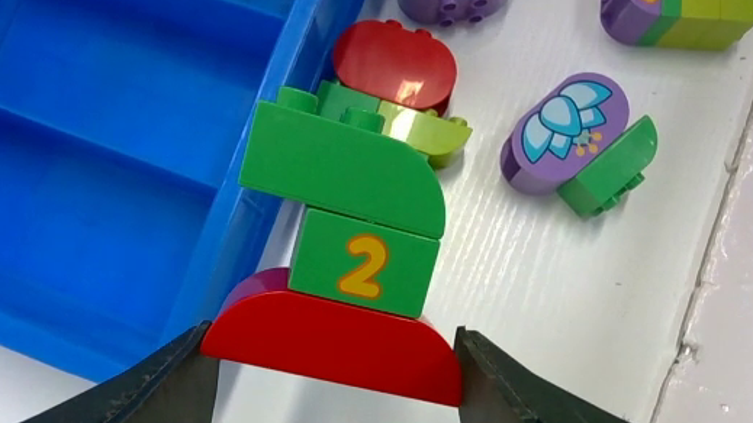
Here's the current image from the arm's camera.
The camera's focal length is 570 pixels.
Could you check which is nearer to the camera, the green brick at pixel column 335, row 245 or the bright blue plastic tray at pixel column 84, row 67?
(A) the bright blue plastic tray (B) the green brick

B

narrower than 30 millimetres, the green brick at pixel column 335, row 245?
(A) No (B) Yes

B

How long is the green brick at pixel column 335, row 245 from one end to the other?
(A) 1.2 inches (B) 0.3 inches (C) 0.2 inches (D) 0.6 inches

A

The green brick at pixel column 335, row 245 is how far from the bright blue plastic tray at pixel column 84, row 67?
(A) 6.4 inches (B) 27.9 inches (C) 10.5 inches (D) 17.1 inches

C

